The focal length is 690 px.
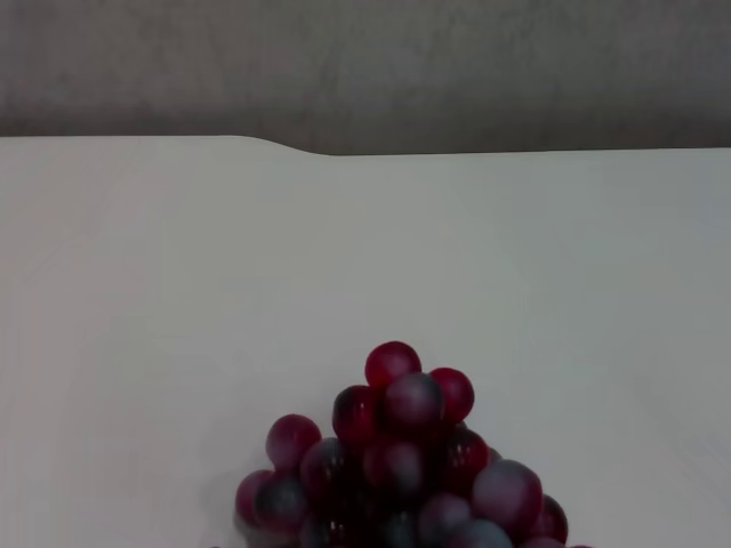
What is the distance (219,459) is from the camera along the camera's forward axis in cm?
23.8

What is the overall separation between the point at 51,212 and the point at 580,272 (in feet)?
0.834

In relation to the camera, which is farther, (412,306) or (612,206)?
(612,206)

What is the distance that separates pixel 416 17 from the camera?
0.404m

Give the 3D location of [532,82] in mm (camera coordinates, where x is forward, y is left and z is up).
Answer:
(450, -112, 125)

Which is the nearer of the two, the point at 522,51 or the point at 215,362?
the point at 215,362

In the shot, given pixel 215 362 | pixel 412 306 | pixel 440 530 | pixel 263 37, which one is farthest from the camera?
pixel 263 37

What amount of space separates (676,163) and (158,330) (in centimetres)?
33.9

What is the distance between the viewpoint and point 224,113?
0.416 metres

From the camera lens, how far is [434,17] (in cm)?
40.7

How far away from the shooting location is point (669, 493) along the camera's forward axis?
253 mm

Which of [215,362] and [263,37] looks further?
[263,37]

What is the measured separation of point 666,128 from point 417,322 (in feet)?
0.992

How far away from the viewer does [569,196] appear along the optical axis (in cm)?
39.7

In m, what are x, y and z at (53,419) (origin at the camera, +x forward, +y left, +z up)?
(0.242, 0.105, -0.049)

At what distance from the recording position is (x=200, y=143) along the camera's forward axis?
38.9 cm

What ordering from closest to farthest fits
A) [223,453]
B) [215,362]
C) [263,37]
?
[223,453] → [215,362] → [263,37]

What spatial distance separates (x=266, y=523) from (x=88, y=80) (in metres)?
0.286

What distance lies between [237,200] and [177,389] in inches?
4.90

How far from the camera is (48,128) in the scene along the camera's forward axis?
39.8cm

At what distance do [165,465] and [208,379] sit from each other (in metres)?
0.039

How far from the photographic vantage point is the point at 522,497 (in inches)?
6.99

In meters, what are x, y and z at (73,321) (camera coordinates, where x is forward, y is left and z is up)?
(0.277, 0.112, -0.018)
